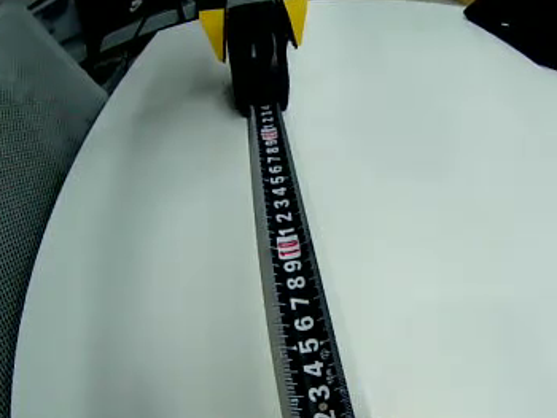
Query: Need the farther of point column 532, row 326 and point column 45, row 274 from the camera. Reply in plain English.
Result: Farther: point column 45, row 274
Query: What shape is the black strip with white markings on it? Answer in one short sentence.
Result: It is a long, narrow, straight strip.
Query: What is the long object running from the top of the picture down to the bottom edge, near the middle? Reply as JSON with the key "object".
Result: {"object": "measuring tape"}
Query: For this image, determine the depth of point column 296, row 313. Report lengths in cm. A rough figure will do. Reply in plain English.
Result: That's 14cm.
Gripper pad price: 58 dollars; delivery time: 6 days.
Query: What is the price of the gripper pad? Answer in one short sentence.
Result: The gripper pad costs 58 dollars.
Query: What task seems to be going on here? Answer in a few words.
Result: Pulling out a tape measure
